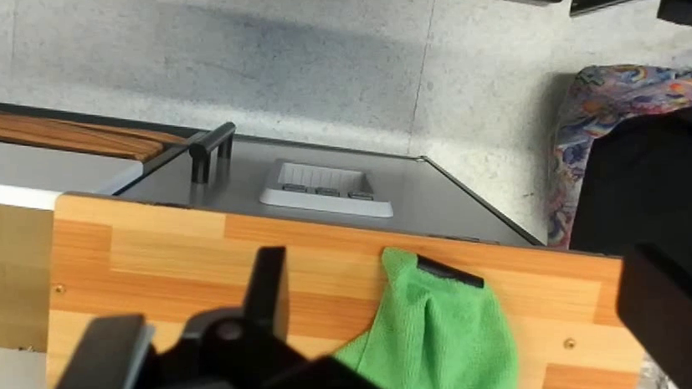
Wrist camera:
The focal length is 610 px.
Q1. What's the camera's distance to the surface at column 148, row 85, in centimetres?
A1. Maybe 94.8 cm.

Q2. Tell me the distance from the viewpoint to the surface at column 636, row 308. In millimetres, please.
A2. Approximately 152 mm.

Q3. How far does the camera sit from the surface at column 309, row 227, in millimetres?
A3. Estimated at 394 mm.

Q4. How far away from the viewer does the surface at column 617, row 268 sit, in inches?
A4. I'd say 15.9 in.

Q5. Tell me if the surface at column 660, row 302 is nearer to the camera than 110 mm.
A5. No.

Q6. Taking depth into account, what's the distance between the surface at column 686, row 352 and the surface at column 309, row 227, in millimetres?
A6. Roughly 282 mm.

